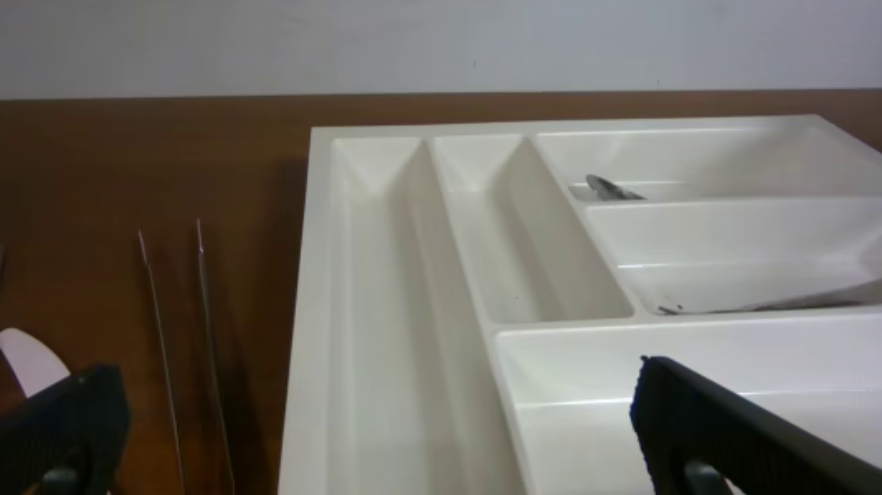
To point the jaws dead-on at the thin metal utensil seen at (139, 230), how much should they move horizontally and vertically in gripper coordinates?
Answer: Left: 18.3 centimeters; down: 12.4 centimeters.
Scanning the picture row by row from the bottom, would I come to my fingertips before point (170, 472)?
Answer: No.
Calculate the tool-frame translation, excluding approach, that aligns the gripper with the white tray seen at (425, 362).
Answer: Right: 2.3 centimeters; down: 14.3 centimeters.
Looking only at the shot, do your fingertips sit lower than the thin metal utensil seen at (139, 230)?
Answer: Yes.
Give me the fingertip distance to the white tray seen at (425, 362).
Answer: Approx. 21.5 centimeters.
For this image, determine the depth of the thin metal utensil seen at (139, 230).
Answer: Approx. 39.8 centimeters.
